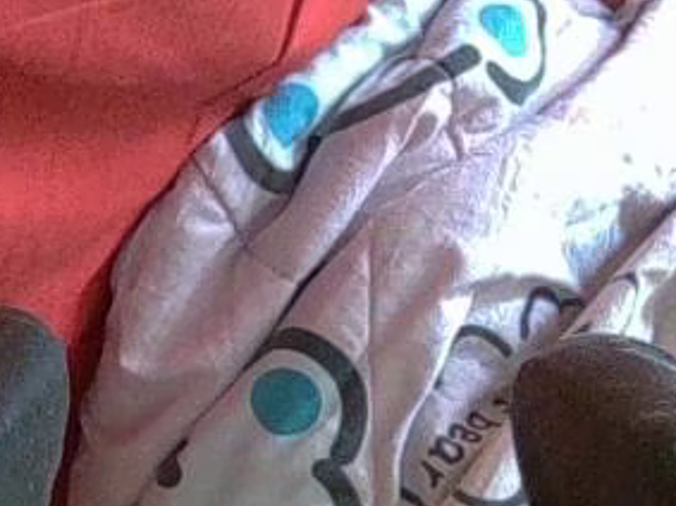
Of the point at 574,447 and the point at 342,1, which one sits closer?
the point at 574,447

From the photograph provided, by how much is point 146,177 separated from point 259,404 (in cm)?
10.6

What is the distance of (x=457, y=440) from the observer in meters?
0.375

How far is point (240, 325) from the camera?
14.69 inches

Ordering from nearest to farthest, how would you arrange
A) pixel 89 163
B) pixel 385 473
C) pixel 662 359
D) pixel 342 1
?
pixel 662 359, pixel 89 163, pixel 342 1, pixel 385 473

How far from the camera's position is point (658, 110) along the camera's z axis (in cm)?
44.4

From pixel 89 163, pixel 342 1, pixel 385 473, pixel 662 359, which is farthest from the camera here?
pixel 385 473

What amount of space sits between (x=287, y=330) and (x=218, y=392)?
0.038 meters

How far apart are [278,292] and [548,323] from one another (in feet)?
0.366

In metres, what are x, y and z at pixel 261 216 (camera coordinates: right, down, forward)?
(-0.031, -0.014, 0.379)

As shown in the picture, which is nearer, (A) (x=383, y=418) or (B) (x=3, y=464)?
(B) (x=3, y=464)

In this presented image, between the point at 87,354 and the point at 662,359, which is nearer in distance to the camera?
the point at 662,359

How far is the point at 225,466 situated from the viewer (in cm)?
37.8

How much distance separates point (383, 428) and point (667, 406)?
0.954 ft

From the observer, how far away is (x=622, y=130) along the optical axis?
0.427 meters

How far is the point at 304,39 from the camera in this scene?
0.314 m

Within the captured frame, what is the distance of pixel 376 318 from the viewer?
1.213 ft

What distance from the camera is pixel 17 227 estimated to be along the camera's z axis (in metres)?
0.246

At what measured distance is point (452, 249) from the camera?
37.3cm

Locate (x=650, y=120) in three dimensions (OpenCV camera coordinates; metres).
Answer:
(0.133, -0.056, 0.439)

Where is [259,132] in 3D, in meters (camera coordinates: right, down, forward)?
(-0.031, -0.045, 0.369)

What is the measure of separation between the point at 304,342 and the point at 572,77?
0.174m

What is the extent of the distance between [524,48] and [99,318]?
0.683ft
